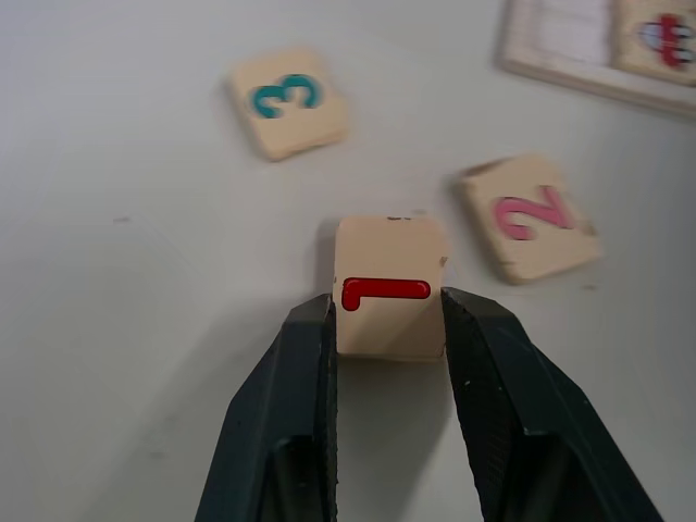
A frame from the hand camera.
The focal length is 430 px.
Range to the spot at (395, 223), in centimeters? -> 10.4 centimeters from the camera.
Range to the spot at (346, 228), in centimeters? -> 10.4 centimeters from the camera.
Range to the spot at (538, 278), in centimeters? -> 11.0 centimeters from the camera.
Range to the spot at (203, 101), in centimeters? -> 12.9 centimeters from the camera.
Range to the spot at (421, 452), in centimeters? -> 9.3 centimeters from the camera.
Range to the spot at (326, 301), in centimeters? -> 9.4 centimeters from the camera.
